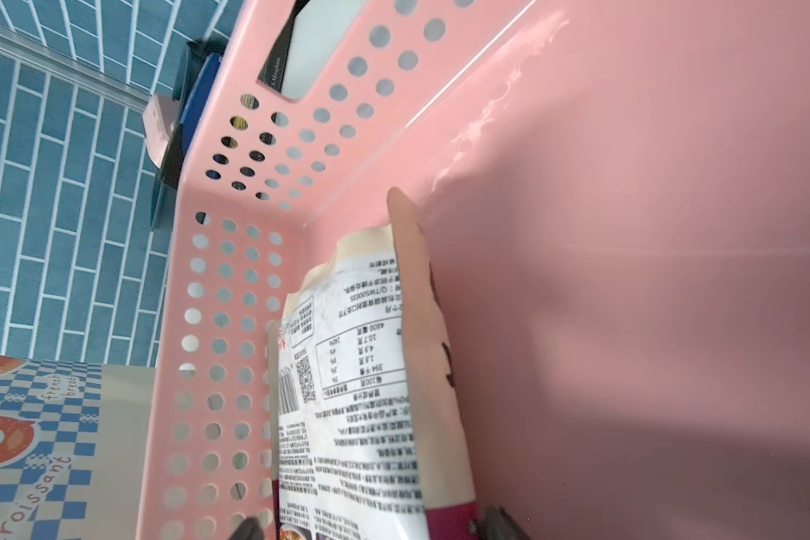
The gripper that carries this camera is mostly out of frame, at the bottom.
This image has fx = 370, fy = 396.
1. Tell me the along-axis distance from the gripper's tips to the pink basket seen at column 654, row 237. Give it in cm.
2.6 cm
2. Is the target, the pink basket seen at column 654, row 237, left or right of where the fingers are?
right
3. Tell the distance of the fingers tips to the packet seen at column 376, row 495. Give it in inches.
0.4 in
